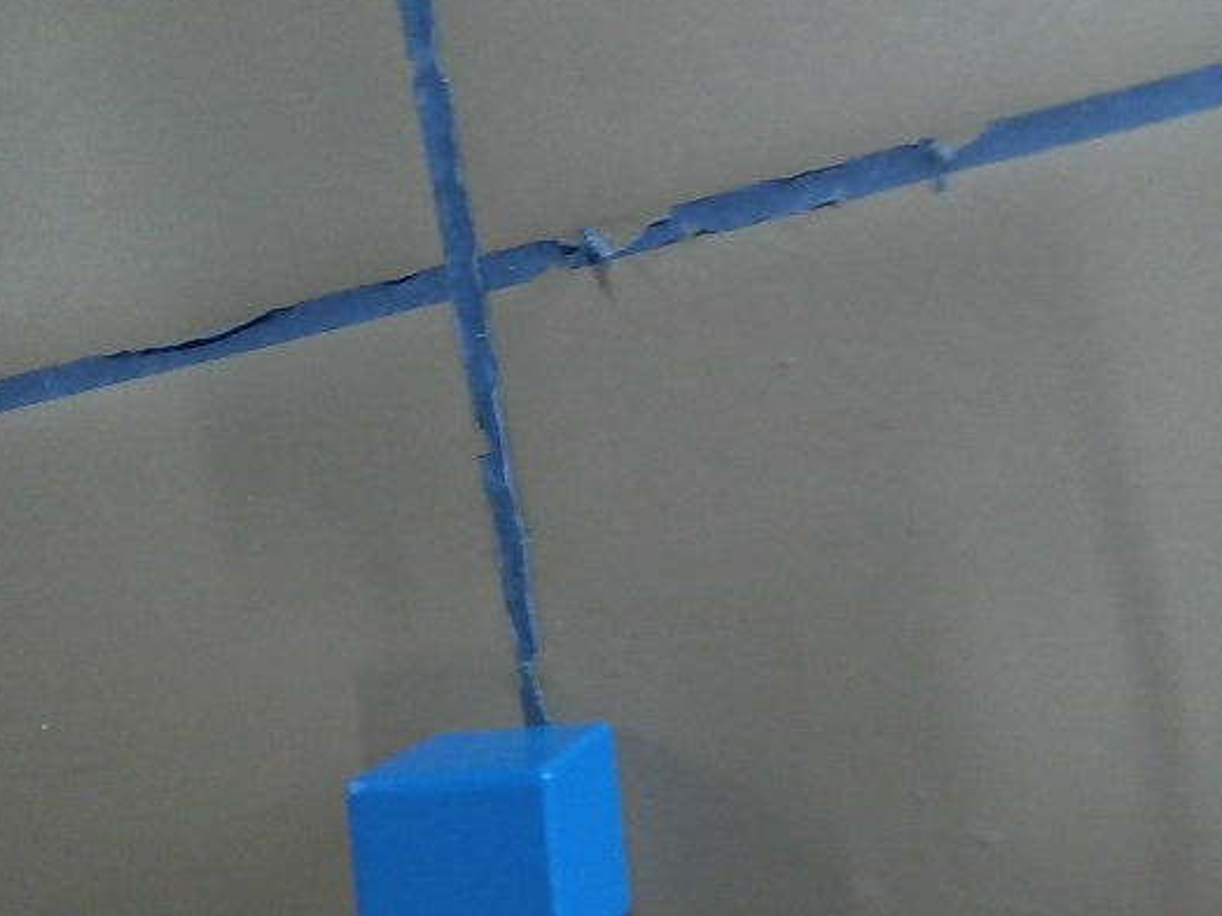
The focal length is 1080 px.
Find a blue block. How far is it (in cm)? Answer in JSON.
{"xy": [489, 861], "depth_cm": 23.8}
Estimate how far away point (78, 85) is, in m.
0.320
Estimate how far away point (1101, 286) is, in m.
0.258
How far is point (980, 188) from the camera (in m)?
0.264
